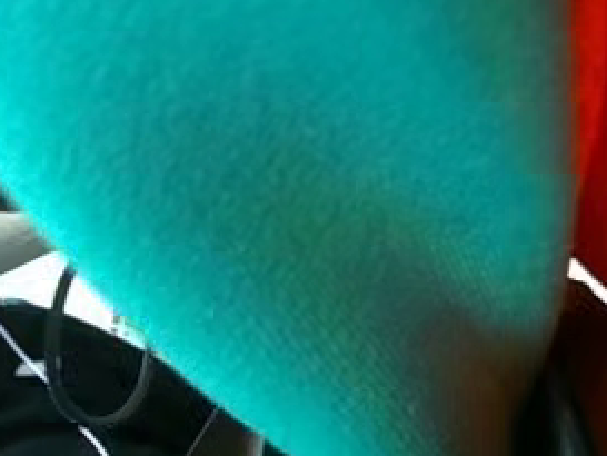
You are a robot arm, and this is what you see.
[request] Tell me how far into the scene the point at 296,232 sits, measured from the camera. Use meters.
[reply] approx. 0.054 m
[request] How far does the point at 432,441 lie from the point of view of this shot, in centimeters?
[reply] approx. 6.1 cm
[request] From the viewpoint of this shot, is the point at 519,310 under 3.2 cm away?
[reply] no
